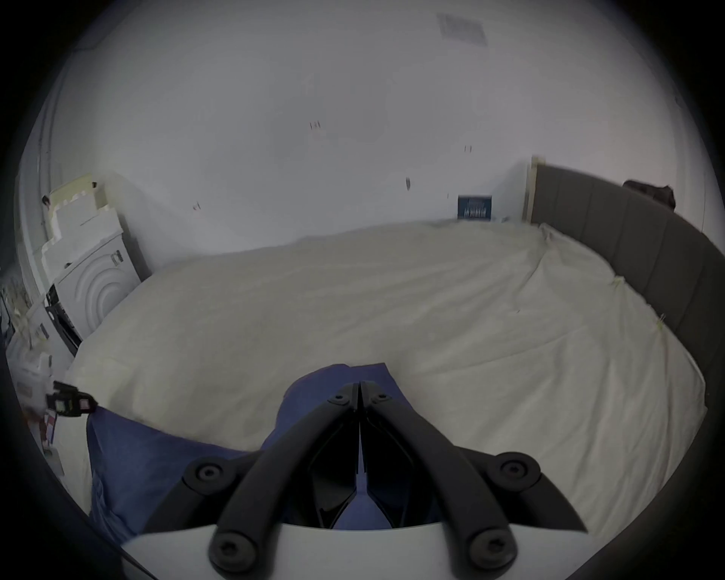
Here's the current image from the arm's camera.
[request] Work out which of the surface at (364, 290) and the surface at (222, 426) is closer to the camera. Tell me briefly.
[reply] the surface at (222, 426)
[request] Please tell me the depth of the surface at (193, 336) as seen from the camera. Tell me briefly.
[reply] Looks like 15.3 inches.
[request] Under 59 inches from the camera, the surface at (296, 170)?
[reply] yes
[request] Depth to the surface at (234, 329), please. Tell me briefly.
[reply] Depth: 15.7 inches.
